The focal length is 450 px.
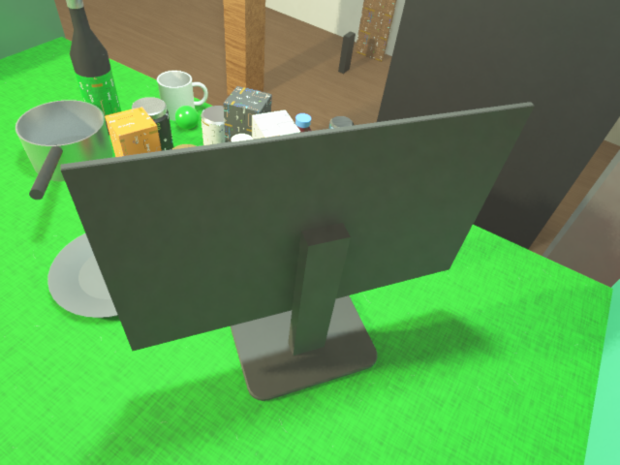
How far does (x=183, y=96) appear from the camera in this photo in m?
1.110

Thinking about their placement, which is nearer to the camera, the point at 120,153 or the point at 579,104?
the point at 120,153

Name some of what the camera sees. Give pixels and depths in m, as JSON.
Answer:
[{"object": "bottle", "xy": [91, 64], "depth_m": 0.955}, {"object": "monitor", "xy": [287, 233], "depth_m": 0.542}, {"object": "pot", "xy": [61, 130], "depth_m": 1.042}, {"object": "mug", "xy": [178, 94], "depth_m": 1.100}]

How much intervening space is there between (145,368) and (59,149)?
486 millimetres

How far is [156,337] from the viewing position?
0.603 m

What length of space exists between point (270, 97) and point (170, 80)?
0.380 meters

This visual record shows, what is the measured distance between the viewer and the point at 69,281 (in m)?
0.783

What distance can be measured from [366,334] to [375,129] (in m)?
0.410

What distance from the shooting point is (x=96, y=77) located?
3.212 ft

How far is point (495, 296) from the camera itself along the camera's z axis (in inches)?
33.93

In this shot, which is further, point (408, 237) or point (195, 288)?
point (408, 237)

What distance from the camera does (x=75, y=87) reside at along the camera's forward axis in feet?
3.969

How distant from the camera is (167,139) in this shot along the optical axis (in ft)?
3.298

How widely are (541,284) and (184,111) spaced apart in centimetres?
88.1

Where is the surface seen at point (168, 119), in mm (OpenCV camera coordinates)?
(-311, -247, 985)

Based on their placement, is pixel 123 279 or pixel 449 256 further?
pixel 449 256

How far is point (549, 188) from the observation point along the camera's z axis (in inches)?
74.53

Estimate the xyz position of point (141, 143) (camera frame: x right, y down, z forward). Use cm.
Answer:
(-31.8, -16.8, 85.3)
